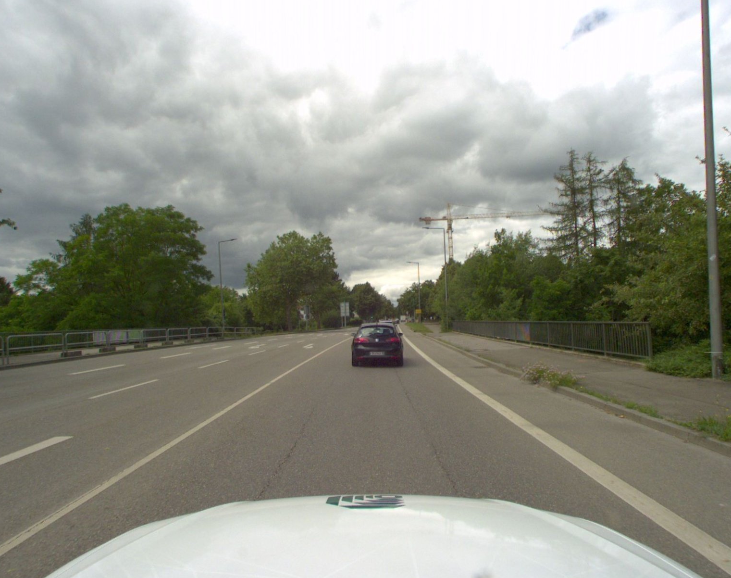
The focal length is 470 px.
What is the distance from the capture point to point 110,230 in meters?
36.5

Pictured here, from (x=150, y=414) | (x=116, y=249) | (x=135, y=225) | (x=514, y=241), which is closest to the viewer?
(x=150, y=414)

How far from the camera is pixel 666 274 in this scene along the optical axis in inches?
476

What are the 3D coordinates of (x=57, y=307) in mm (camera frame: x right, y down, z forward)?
(-25663, 1534, 38363)

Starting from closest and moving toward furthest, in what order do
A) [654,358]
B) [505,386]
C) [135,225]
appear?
[505,386]
[654,358]
[135,225]

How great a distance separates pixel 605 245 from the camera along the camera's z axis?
35.0 meters

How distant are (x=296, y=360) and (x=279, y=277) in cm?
4528

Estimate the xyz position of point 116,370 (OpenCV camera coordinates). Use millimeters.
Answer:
(-8012, 2606, 14709)

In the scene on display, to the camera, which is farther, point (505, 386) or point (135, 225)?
point (135, 225)

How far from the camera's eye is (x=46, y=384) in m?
11.5

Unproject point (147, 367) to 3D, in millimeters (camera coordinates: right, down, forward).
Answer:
(-7416, 2664, 15597)

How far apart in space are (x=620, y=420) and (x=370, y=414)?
12.0 ft

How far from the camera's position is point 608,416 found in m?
7.01

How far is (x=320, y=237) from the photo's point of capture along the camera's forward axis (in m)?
69.0

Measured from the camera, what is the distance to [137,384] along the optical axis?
11284mm

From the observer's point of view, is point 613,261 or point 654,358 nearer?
point 654,358

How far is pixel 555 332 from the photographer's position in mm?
17288

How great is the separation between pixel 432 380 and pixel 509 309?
78.5 ft

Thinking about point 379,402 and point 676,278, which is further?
point 676,278

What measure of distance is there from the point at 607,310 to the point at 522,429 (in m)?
30.4

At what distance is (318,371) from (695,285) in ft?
32.6

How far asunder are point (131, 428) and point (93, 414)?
1.73m

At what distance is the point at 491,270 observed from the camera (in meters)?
39.0
